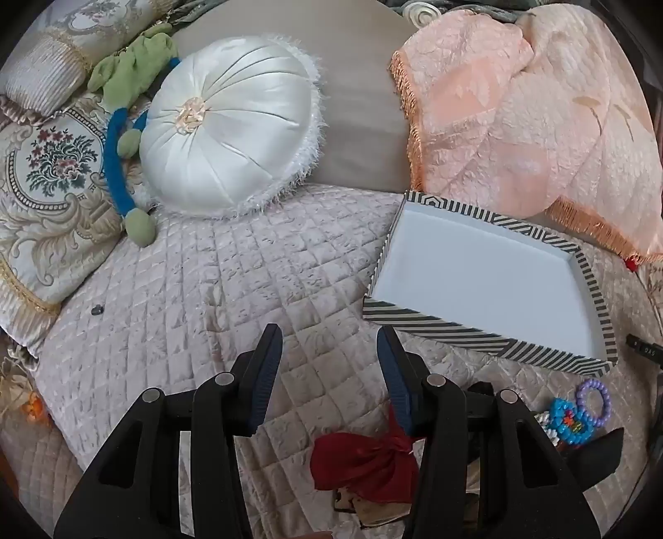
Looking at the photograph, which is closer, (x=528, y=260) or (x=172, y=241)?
(x=528, y=260)

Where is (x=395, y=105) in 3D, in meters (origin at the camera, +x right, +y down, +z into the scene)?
(0.120, -0.299, 0.379)

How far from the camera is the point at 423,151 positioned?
37.1cm

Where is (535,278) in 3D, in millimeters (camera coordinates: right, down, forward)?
(289, 9, 271)

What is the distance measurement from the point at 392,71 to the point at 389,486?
0.542m

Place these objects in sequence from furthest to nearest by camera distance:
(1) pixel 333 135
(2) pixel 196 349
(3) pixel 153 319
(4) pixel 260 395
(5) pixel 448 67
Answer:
(1) pixel 333 135 → (5) pixel 448 67 → (3) pixel 153 319 → (2) pixel 196 349 → (4) pixel 260 395

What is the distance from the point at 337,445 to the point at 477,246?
31.2 centimetres

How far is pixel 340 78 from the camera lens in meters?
0.375

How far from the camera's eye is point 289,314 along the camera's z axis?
0.862 feet

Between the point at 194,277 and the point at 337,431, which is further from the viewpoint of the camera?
the point at 194,277

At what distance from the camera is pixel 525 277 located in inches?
10.75

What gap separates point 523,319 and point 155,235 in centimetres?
57.3

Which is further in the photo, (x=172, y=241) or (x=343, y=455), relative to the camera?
(x=172, y=241)

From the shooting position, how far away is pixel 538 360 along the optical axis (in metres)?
0.181

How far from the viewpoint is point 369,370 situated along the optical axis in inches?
8.40

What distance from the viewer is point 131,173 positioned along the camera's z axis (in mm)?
384

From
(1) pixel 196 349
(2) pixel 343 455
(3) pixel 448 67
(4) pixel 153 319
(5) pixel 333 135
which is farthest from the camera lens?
(5) pixel 333 135

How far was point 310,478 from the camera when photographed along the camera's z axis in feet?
0.471

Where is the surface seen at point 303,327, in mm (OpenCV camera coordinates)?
(-25, 56, 250)

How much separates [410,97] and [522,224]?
0.921 feet

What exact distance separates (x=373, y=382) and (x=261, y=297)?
0.151 meters

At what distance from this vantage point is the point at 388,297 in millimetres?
266

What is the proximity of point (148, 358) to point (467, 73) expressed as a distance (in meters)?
0.596
